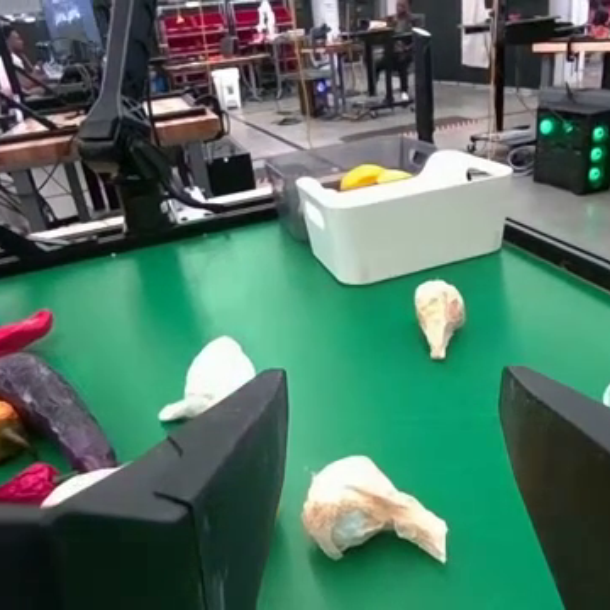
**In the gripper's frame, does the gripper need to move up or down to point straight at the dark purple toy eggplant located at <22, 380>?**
down

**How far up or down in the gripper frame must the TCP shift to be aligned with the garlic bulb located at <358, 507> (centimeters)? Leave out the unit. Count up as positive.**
-12.0

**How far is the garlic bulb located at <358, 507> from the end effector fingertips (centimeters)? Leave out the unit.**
15.9

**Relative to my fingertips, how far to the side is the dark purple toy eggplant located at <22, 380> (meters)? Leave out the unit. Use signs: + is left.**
0.217

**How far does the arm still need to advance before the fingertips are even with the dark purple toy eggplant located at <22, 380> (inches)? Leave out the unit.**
8.8

